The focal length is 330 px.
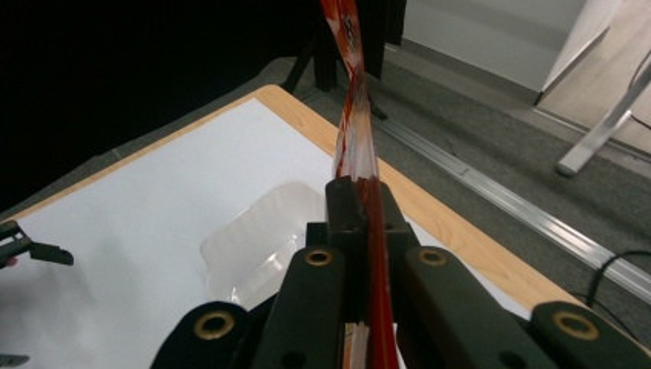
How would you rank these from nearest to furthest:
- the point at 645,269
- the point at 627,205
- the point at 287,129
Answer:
the point at 287,129 < the point at 645,269 < the point at 627,205

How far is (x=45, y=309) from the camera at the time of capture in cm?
38.0

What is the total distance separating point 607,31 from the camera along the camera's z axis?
75.30 inches

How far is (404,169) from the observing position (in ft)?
4.48

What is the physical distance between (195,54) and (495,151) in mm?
1284

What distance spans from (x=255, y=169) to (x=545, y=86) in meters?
1.55

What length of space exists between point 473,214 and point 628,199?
581 mm

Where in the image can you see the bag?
(355, 122)

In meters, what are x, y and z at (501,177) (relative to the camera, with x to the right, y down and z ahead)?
(0.696, -0.026, 1.311)

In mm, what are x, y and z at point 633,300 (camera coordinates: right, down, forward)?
(930, 351, 1002)

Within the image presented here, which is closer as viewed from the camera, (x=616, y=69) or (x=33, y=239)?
(x=33, y=239)

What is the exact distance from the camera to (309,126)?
57.8cm

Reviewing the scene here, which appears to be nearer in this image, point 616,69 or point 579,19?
point 579,19

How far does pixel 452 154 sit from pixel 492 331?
57.05 inches

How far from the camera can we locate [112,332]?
36.0cm

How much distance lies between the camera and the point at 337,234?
79 millimetres

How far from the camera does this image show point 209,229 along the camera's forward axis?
0.43 metres

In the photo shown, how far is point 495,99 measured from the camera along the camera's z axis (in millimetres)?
1602

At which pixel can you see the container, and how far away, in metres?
(261, 237), 0.382 metres
